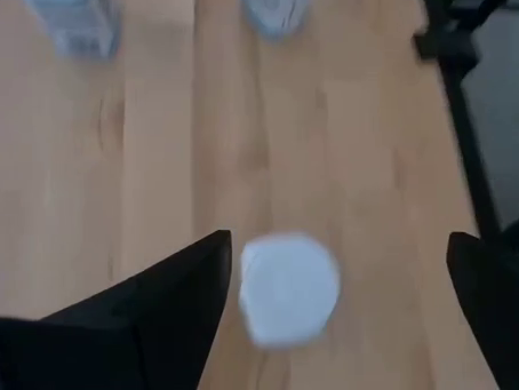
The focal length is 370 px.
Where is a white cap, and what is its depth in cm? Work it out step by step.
Position in the image: (289, 288)
Endpoints: (289, 233), (289, 345)
Size in pixels = 345 - 233 = 112 px
Actual size ≈ 4.6 cm
Distance from the camera = focal length × actual size / size in pixels = 370 × 4.6 / 112 = 15.2 cm
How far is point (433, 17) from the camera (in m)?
0.32
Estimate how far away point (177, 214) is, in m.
0.23
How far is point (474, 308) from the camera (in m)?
0.09
